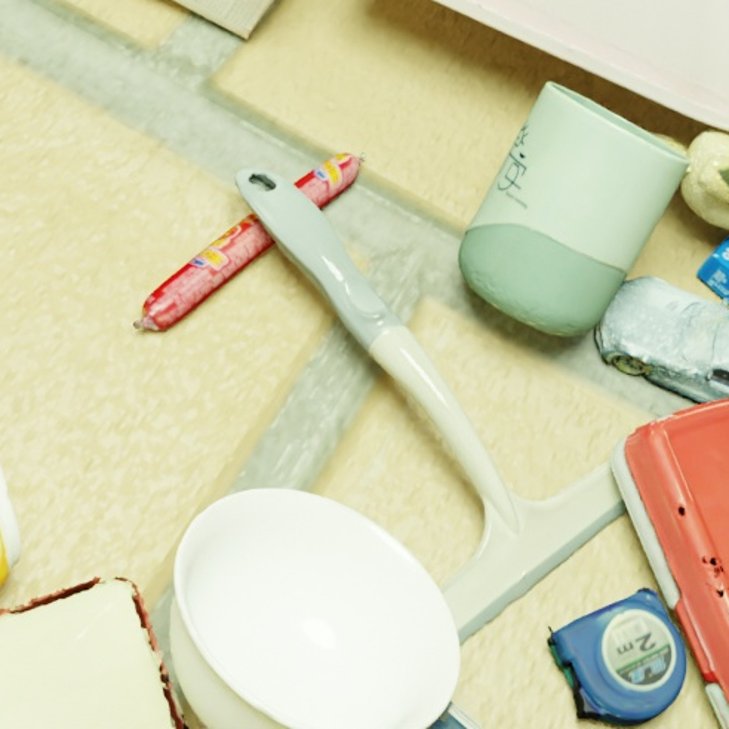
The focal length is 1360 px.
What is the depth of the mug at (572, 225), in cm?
68.9
